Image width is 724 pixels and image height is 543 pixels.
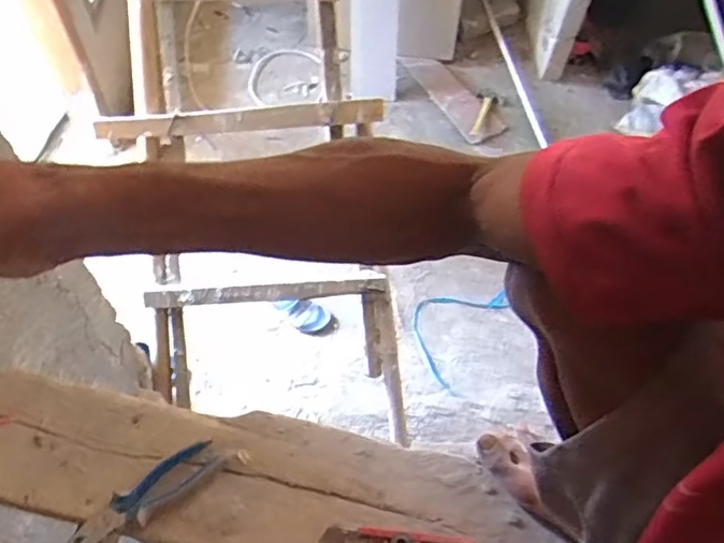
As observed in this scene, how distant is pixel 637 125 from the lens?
106.68 inches

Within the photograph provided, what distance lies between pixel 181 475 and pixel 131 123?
111.5 centimetres

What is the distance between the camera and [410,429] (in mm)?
1899

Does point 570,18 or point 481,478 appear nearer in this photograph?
point 481,478

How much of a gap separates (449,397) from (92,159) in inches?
71.49

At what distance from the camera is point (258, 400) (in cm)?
197.7

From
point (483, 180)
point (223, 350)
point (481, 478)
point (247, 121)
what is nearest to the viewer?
point (483, 180)

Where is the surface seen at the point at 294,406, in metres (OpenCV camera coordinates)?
(-0.218, 0.437, 1.993)

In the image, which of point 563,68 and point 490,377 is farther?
point 563,68

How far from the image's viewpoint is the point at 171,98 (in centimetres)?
154.6

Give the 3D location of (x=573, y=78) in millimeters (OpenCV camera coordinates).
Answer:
(866, -792, 2710)

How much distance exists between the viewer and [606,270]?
301 mm

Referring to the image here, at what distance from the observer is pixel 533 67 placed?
271.6cm

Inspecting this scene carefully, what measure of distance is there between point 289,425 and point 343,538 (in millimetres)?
146

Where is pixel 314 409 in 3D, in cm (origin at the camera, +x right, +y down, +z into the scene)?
(-15.5, 44.6, 198.8)

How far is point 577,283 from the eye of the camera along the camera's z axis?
1.033ft

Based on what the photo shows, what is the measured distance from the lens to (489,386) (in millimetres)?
2014

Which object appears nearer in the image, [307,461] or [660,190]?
[660,190]

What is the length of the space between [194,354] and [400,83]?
1576 mm

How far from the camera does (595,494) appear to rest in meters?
0.441

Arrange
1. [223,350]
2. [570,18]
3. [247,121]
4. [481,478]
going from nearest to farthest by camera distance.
[481,478] → [247,121] → [223,350] → [570,18]

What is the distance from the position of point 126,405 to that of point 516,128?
7.274 ft

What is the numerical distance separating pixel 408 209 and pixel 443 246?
0.039 meters
